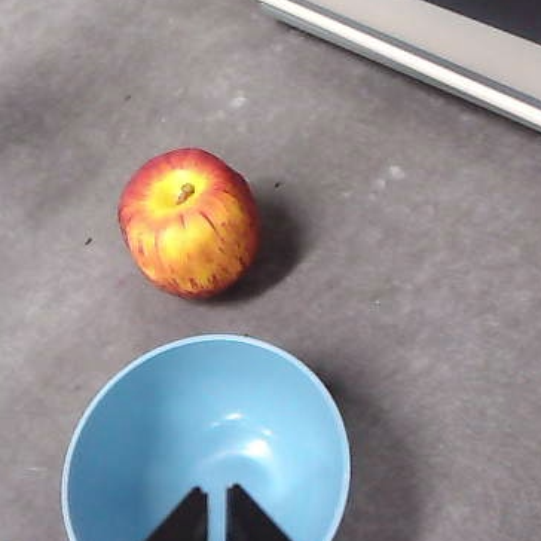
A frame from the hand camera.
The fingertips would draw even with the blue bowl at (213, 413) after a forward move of 19.1 centimetres.
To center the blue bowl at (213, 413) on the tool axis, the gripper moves 0.1 centimetres left and 7.9 centimetres down.
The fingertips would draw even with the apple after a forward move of 23.1 centimetres.
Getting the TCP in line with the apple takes 1.3 centimetres left and 1.7 centimetres up.
